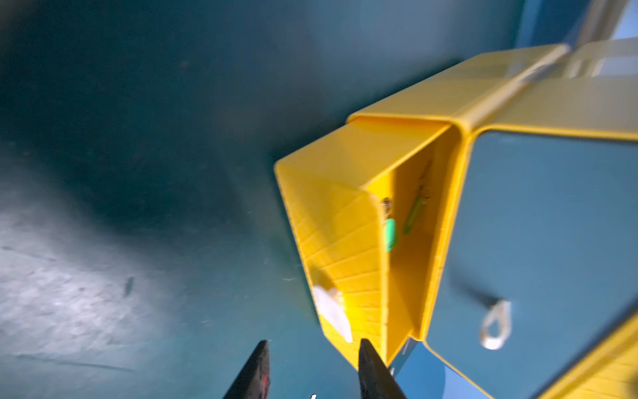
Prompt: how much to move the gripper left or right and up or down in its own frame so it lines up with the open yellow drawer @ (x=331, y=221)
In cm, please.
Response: 0.8 cm to the right, then 3.7 cm up.

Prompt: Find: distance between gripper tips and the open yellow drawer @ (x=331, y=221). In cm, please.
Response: Approximately 4.7 cm.

